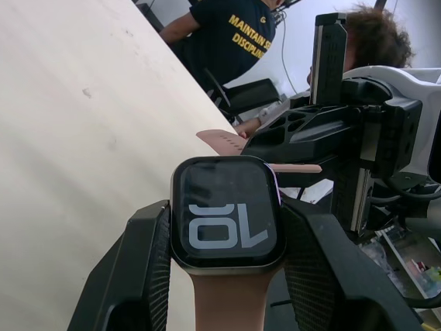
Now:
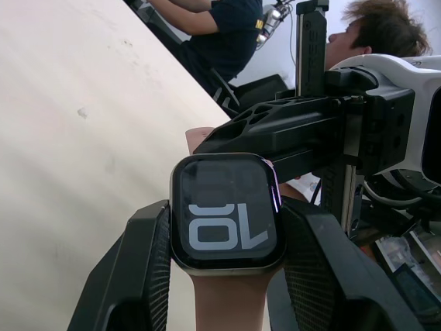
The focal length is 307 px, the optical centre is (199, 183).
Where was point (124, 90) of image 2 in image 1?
[125, 79]
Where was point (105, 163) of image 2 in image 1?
[107, 152]
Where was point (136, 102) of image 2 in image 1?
[136, 93]
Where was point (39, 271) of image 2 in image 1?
[41, 260]
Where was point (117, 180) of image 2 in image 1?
[119, 170]
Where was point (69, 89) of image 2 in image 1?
[71, 73]
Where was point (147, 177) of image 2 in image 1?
[148, 169]
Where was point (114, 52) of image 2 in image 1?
[115, 40]
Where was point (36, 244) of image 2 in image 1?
[38, 231]
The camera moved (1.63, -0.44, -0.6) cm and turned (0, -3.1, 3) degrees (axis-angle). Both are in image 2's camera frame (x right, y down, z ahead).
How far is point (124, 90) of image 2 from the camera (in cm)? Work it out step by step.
In image 1: (125, 79)
Lens distortion: small
With the camera's turn undone = (125, 79) rotated by (0, 3.1, -3) degrees = (137, 84)
Shift in x = 137 - 124 = 13 px
Pixels from centre = 137 - 199 = -62 px
Depth = (focal length * move right - pixels from centre * move ahead) / shift = (307 * 1.63 - (-62) * (-0.6)) / 13 = (500.41 - 37.2) / 13 = 463.21 / 13 = 35.6 cm
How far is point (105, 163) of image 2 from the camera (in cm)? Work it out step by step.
In image 1: (107, 152)
Lens distortion: small
With the camera's turn undone = (107, 152) rotated by (0, 3.1, -3) degrees = (123, 157)
Shift in x = 123 - 105 = 18 px
Pixels from centre = 123 - 199 = -76 px
Depth = (focal length * move right - pixels from centre * move ahead) / shift = (307 * 1.63 - (-76) * (-0.6)) / 18 = (500.41 - 45.6) / 18 = 454.81 / 18 = 25.3 cm
